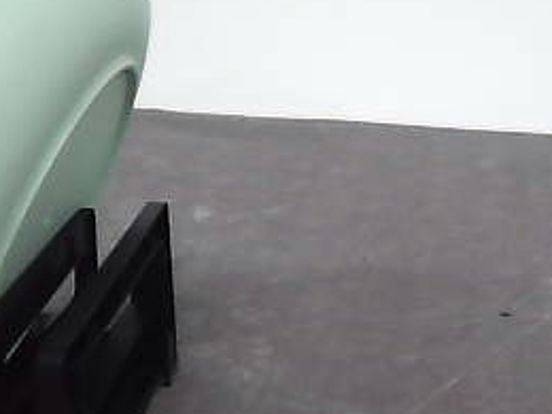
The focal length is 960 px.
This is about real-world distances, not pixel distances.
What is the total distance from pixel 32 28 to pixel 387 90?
0.494m

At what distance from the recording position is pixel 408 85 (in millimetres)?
723

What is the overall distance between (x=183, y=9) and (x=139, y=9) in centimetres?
41.6

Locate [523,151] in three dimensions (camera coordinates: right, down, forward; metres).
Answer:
(0.176, -0.040, 0.676)

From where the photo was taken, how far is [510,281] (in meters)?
0.489

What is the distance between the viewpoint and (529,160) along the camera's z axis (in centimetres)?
65.7

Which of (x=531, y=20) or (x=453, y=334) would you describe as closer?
(x=453, y=334)

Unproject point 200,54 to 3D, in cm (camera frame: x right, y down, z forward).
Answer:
(-5.6, -11.4, 73.7)

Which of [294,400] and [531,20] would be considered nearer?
[294,400]

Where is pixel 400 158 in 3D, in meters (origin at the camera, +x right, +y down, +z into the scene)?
(0.085, -0.034, 0.658)

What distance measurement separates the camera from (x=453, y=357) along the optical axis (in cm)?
42.2

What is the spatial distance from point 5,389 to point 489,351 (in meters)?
0.218

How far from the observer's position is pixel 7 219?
10.28 inches

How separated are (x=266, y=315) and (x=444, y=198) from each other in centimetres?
18.4

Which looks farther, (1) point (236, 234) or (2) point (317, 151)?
(2) point (317, 151)

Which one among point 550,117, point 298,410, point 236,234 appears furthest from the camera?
point 550,117

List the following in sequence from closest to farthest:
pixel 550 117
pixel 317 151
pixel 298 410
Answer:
pixel 298 410 → pixel 317 151 → pixel 550 117

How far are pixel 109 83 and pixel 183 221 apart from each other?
0.250 metres

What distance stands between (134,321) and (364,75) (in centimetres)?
39.9

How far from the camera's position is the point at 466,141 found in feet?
2.277

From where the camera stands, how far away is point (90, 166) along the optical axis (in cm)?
32.7

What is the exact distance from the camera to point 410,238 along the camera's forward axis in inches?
21.21

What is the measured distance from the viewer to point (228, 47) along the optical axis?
0.731 m
